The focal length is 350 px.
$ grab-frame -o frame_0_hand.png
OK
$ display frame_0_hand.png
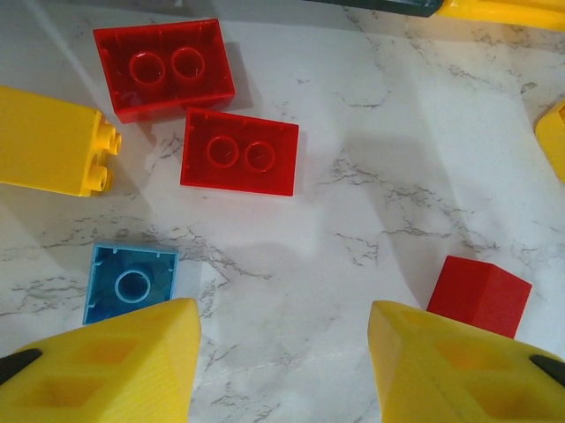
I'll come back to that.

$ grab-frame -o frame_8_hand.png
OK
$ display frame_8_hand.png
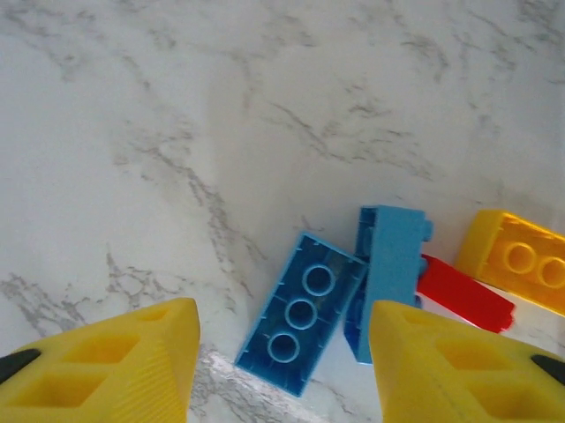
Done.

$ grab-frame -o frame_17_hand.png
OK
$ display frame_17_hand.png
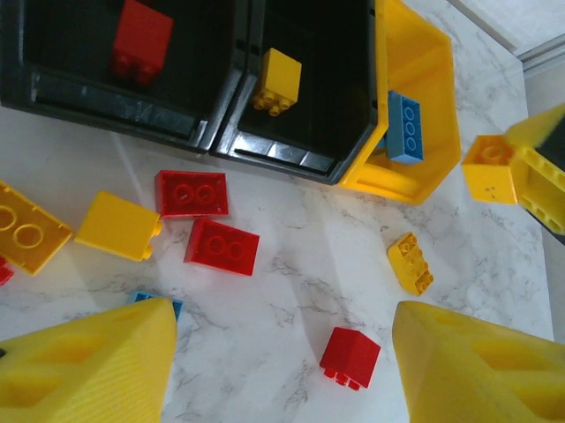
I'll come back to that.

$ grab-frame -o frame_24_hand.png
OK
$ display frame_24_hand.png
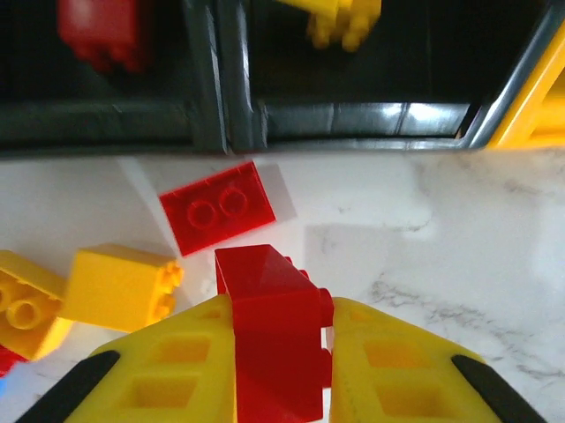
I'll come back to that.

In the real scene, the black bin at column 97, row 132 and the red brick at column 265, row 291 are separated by 0.118m, point to point.
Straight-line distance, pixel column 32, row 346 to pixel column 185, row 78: 0.150m.
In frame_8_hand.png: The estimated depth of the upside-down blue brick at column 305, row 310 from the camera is 0.149m.
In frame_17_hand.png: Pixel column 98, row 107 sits 0.208m from the camera.
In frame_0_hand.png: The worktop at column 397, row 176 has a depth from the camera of 0.194m.
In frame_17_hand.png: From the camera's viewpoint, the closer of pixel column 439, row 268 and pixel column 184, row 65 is pixel column 184, row 65.
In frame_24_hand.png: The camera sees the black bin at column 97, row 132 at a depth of 0.152m.
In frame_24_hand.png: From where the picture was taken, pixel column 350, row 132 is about 0.157m away.
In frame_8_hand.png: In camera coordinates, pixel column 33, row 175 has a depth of 0.167m.
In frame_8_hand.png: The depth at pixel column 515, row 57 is 0.166m.
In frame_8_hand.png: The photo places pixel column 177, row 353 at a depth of 0.079m.
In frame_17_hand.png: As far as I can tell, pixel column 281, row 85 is 0.286m from the camera.
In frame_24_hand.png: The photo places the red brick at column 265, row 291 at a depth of 0.081m.
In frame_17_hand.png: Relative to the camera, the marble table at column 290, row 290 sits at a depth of 0.302m.
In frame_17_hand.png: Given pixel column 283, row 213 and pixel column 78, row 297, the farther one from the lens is pixel column 283, row 213.
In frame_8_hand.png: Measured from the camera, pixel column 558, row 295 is 0.145m away.
